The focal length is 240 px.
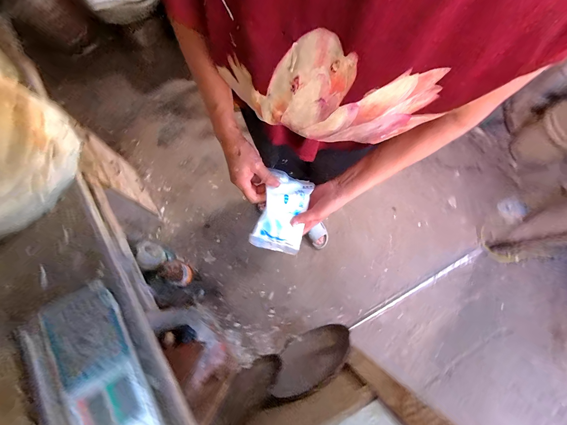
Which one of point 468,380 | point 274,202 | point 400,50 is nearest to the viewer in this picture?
point 400,50

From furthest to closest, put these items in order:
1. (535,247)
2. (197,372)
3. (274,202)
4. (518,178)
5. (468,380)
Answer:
(518,178), (535,247), (468,380), (197,372), (274,202)

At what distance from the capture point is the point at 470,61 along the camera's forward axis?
0.756 ft

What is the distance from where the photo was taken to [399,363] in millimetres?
1173

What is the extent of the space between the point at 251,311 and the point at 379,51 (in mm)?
1212

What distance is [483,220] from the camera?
1.405 meters

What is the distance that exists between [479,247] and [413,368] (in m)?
0.748

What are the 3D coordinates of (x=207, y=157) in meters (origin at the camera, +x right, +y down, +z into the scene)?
(-0.476, -0.345, 1.521)

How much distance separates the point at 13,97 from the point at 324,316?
135.0 cm

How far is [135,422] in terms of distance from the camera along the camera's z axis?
41.6 cm

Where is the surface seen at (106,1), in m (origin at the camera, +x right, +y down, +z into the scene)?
(-1.084, -1.297, 1.484)

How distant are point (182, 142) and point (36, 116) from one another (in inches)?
40.25

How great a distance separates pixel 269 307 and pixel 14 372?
94.2cm

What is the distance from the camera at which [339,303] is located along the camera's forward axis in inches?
49.58

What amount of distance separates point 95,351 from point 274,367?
77.0cm

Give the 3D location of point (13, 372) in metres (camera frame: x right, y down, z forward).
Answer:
(-0.443, 0.264, 0.397)

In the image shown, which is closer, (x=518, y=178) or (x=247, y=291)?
(x=247, y=291)

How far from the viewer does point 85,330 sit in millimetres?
458

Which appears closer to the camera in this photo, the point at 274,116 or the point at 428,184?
the point at 274,116

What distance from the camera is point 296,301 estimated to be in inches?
49.19

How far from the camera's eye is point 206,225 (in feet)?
4.509

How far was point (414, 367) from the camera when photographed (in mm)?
1162

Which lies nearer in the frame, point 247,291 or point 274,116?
point 274,116
